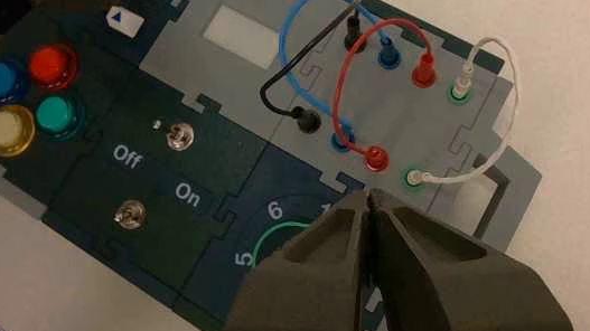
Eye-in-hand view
Depth of the red button @ (53, 62) from the viewer (cm)? Leave out the unit.
29.4
how wide is the red button @ (53, 62), more than 1 cm? Write 1 for yes and 0 for no.
1
